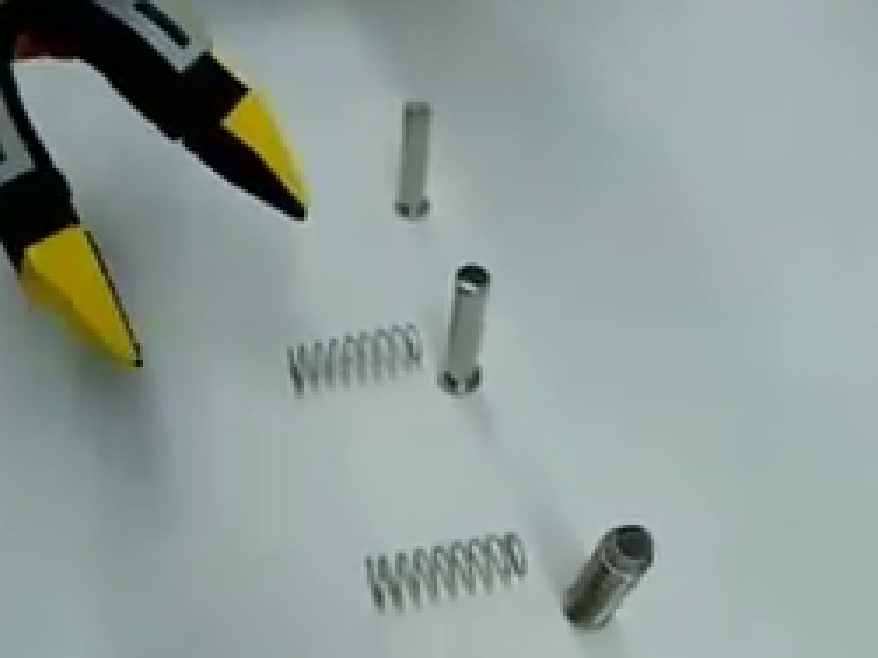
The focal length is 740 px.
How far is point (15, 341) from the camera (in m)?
0.28
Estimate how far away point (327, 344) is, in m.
0.30
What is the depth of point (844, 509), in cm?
27.8
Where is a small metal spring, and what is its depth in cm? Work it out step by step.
Position in the image: (491, 561)
Opposite edges: (369, 586), (527, 556)
Size in the image = sqrt((527 - 369)^2 + (586 - 556)^2) = 161 px
Actual size ≈ 5.5 cm
Depth = focal length * actual size / size in the image = 740 * 5.5 / 161 = 25.3 cm
